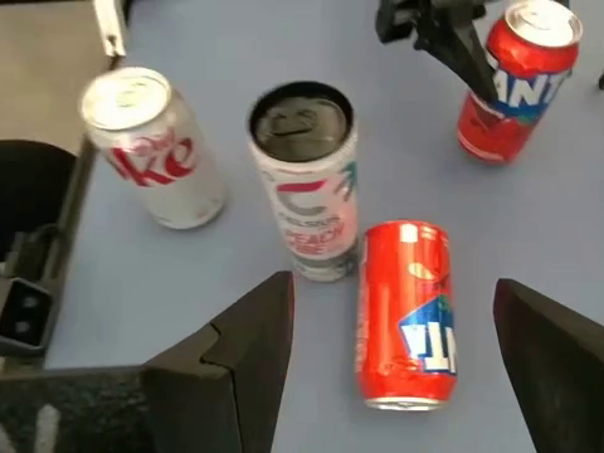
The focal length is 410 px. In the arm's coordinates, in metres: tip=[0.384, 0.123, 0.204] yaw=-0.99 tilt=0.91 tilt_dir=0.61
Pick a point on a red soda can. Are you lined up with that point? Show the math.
Red soda can: at (405, 331)
Where the gripper would land, going straight down: (391, 396)
Offset right in the image: about 0.009 m
Offset up in the image: about 0.035 m
Image right, in the arm's axes = (cos(yaw), sin(yaw)) = (cos(-0.99), sin(-0.99)) = (0.549, -0.836)
Image up, in the arm's axes = (-sin(yaw), cos(yaw)) = (0.836, 0.549)
Move = offset right * image right + offset up * image up = 0.009 * (0.549, -0.836) + 0.035 * (0.836, 0.549) = (0.034, 0.012) m
Goal = tip + move = (0.384, 0.123) + (0.034, 0.012) = (0.418, 0.135) m
Distance to move = sqrt(0.034^2 + 0.012^2) = 0.036 m
Lined up (within 0.02 m)? 0.036 >= 0.02, so no
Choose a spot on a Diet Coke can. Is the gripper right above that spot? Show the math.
Diet Coke can: at (144, 131)
Where the gripper would land, going straight down: (391, 396)
Offset right in the image: about -0.150 m
Offset up in the image: about 0.143 m
Image right, in the arm's axes = (cos(yaw), sin(yaw)) = (cos(-0.99), sin(-0.99)) = (0.549, -0.836)
Image up, in the arm's axes = (-sin(yaw), cos(yaw)) = (0.836, 0.549)
Move = offset right * image right + offset up * image up = -0.150 * (0.549, -0.836) + 0.143 * (0.836, 0.549) = (0.037, 0.204) m
Goal = tip + move = (0.384, 0.123) + (0.037, 0.204) = (0.421, 0.327) m
Distance to move = sqrt(0.037^2 + 0.204^2) = 0.207 m
Lined up (within 0.02 m)? 0.207 >= 0.02, so no
